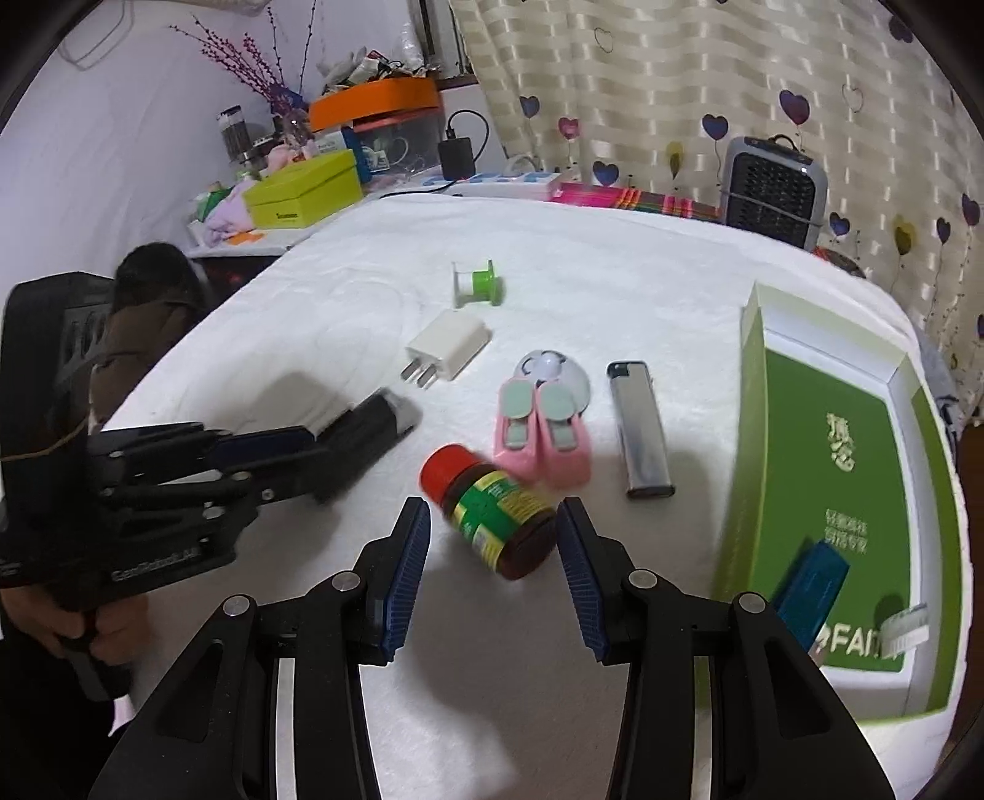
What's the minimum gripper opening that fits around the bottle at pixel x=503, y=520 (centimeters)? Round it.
3 cm
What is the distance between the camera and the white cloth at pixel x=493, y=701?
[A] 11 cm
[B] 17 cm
A
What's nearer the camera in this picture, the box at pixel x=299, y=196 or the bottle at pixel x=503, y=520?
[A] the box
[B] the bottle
B
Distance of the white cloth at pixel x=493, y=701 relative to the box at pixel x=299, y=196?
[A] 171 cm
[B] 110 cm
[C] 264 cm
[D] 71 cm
D
